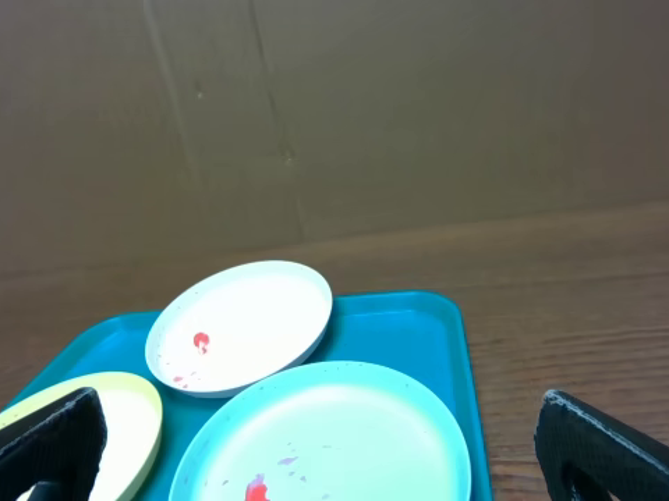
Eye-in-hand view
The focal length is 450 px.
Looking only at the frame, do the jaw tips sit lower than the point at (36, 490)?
No.
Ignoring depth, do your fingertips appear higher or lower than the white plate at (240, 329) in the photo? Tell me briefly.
The fingertips are lower in the photo.
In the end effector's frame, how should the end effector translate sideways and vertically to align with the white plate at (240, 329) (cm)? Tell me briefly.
Go 8.2 centimeters left and 19.9 centimeters down.
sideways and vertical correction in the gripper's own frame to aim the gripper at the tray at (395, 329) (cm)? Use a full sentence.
It's 7.0 centimeters right and 17.3 centimeters down in the gripper's frame.
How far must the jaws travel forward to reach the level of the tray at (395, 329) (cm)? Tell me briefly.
28.2 centimeters from the fingertips.
